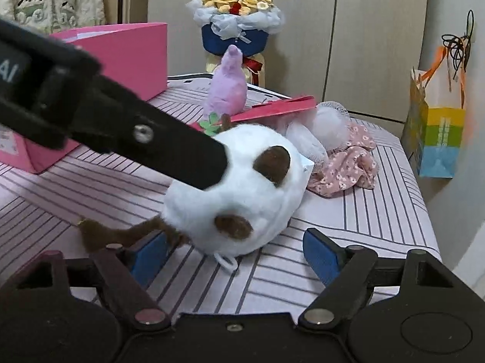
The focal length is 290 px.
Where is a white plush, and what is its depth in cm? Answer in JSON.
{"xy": [245, 193], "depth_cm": 13.2}
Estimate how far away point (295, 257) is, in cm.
17.0
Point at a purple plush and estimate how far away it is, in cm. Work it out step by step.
Location: (228, 86)
Opposite edges: (212, 78), (247, 88)
Size in pixels = √((247 - 212)² + (88 - 78)²) = 36 px
Real size ≈ 3.8 cm
Depth = focal length · real size / size in pixels = 290 · 3.8 / 36 = 30.6 cm
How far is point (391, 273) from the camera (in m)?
0.08
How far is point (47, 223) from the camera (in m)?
0.17
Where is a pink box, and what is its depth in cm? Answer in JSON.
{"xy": [132, 53], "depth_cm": 32.8}
